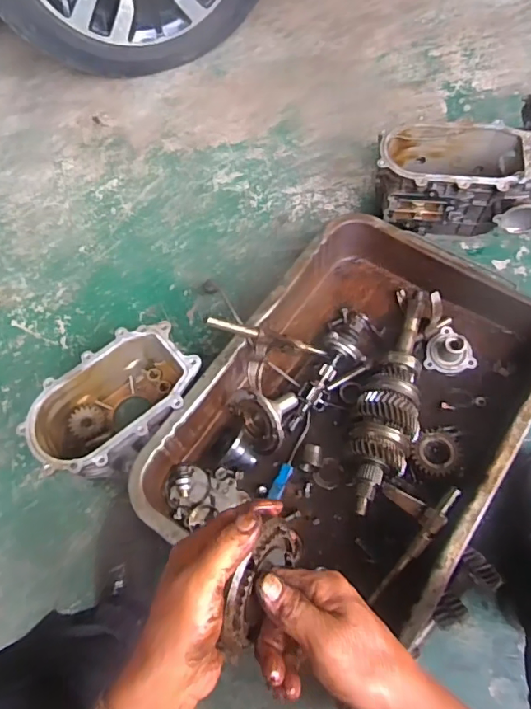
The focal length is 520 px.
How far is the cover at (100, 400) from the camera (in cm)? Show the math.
Edge pixels: (170, 325), (47, 471)
Real size ≈ 31.7 cm
Size in the image = sqrt((170 - 47)^2 + (471 - 325)^2) = 191 px
Depth = focal length * real size / size in the image = 520 * 31.7 / 191 = 86.3 cm
